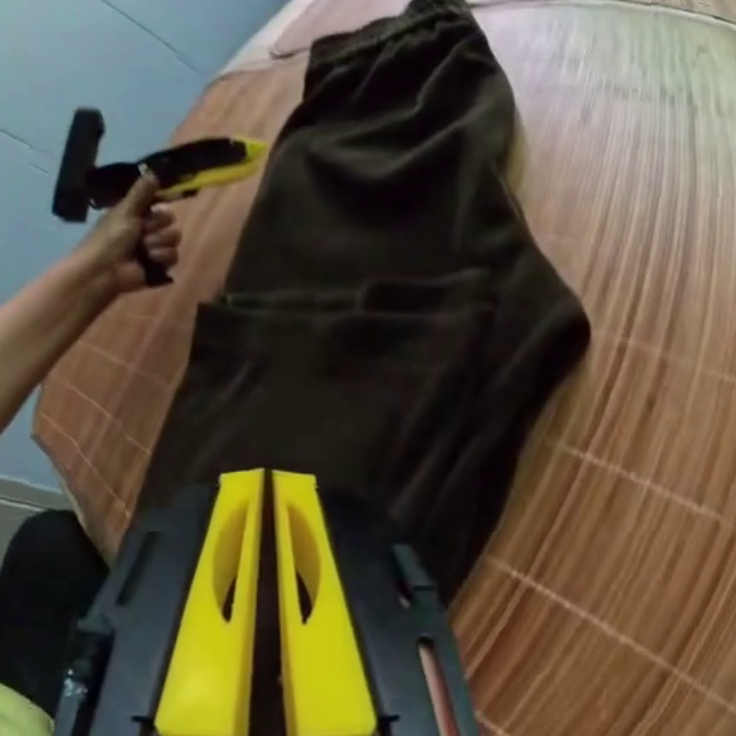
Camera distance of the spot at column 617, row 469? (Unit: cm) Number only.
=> 18.5
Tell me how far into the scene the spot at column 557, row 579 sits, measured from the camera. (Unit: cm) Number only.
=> 17.3
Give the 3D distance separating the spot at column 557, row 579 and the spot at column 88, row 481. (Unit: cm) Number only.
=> 49.3
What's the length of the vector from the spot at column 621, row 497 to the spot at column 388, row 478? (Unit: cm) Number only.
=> 11.7
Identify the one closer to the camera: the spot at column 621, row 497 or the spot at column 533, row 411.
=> spot at column 621, row 497
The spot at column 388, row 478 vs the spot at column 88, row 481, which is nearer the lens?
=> spot at column 388, row 478
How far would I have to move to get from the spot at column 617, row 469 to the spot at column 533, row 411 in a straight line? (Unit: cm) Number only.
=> 5.1
